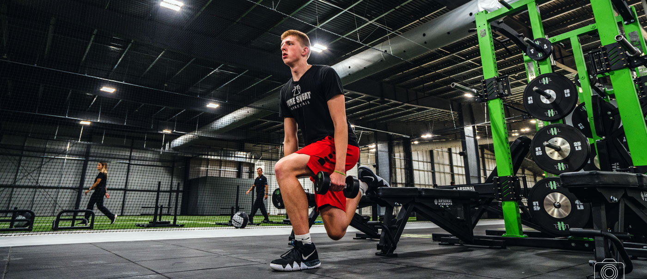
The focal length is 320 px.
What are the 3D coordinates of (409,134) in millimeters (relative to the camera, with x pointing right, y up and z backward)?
(2973, 159, -11102)

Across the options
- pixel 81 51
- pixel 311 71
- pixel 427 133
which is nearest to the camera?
pixel 311 71

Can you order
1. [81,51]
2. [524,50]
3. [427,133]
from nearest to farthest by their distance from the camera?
1. [524,50]
2. [81,51]
3. [427,133]

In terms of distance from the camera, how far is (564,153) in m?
2.53

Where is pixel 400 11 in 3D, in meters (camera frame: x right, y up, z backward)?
(1.56, 2.60, -6.50)

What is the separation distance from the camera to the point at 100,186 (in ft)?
19.5

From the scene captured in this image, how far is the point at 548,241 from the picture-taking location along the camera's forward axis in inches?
102

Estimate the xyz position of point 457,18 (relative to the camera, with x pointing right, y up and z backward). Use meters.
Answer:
(2.27, 2.05, -5.45)

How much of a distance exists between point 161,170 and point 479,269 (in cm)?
1707

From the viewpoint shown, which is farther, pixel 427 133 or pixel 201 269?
pixel 427 133

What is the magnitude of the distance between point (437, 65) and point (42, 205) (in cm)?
1600

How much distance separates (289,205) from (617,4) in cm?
324

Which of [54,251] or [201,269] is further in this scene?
[54,251]

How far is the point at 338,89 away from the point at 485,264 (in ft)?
4.25

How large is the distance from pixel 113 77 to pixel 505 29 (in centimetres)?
985

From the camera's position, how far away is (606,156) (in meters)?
2.76

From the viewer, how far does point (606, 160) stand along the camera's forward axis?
2748 mm

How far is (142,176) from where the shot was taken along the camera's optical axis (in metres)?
15.6

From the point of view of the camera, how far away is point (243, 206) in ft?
51.8

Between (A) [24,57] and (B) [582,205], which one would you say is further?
(A) [24,57]

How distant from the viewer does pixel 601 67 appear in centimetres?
254

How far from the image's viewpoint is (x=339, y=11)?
6402mm

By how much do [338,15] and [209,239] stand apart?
4.92 metres
